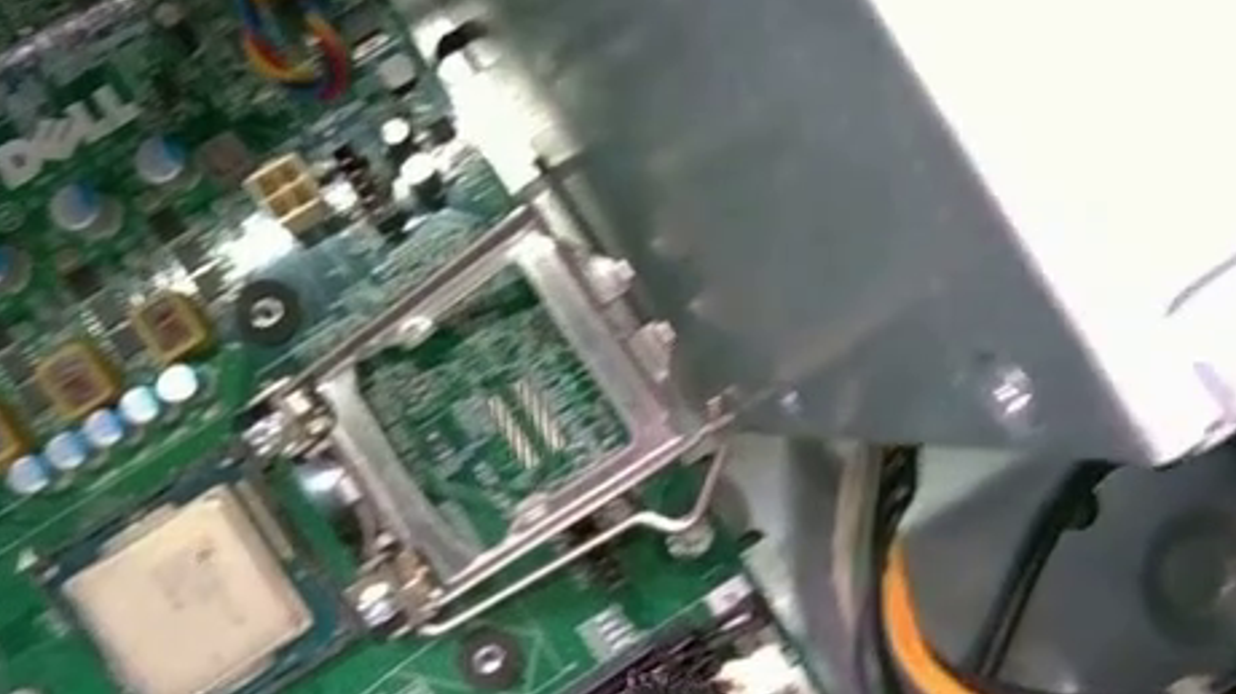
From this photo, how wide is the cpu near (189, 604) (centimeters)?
Around 3.4 centimeters.

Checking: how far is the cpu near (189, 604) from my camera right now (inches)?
Around 7.3 inches.

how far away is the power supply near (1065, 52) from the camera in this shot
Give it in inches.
Around 2.3 inches.

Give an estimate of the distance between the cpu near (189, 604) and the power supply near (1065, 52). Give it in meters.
Around 0.171 meters.

